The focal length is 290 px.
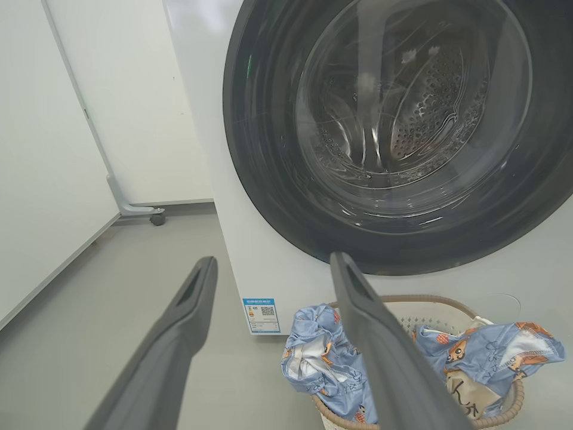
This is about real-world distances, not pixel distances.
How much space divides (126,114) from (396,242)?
1080mm

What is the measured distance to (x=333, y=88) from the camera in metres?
0.425

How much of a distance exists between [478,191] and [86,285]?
3.609 ft

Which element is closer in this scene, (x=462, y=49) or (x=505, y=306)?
(x=462, y=49)

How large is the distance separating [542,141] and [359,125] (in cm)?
23.2

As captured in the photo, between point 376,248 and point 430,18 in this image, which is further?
point 376,248

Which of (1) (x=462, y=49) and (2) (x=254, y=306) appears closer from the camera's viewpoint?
(1) (x=462, y=49)

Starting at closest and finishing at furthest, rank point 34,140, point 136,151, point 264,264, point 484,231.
point 484,231 < point 264,264 < point 34,140 < point 136,151

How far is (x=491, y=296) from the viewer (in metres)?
0.537

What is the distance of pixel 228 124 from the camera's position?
401mm

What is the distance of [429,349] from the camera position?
492 mm

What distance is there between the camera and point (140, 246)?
110.8cm

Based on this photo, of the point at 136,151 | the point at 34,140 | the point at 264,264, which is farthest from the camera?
the point at 136,151

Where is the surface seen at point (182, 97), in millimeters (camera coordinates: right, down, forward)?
(-374, -422, 1040)

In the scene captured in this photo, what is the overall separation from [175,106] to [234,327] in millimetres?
808

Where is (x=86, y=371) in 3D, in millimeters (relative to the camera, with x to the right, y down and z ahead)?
(-466, 366, 626)

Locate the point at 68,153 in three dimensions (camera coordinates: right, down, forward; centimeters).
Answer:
(-76.9, -21.8, 97.8)

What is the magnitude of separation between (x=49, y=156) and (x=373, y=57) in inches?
40.01

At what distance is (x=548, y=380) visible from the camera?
518 mm

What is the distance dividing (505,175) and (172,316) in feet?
1.574

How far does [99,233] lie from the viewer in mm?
1100

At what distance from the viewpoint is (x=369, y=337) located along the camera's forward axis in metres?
0.077

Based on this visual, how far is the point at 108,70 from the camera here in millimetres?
1009
